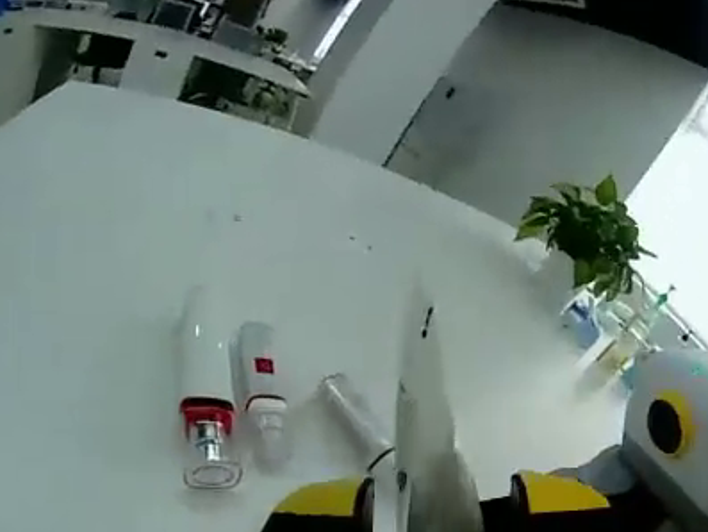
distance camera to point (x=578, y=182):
2.2 m.
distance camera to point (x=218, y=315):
0.3 m.
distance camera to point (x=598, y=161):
2.1 m.
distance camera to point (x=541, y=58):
2.6 m.
